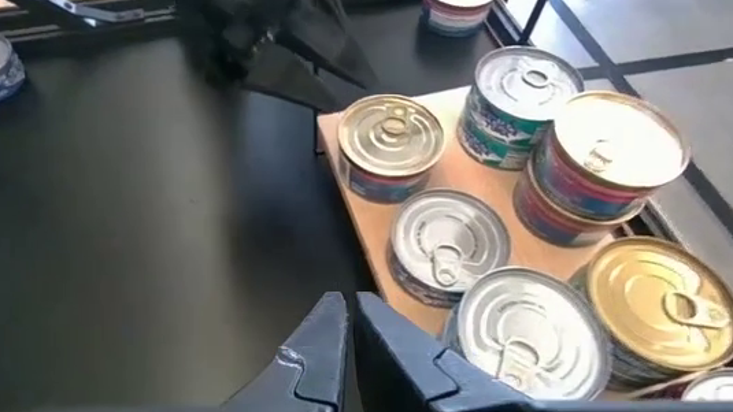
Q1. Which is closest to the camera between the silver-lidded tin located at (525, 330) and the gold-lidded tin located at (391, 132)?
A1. silver-lidded tin

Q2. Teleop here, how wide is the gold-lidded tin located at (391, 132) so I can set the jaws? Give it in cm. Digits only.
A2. 8.0

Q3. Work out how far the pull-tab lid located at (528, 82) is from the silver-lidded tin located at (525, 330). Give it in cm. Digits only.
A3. 21.2

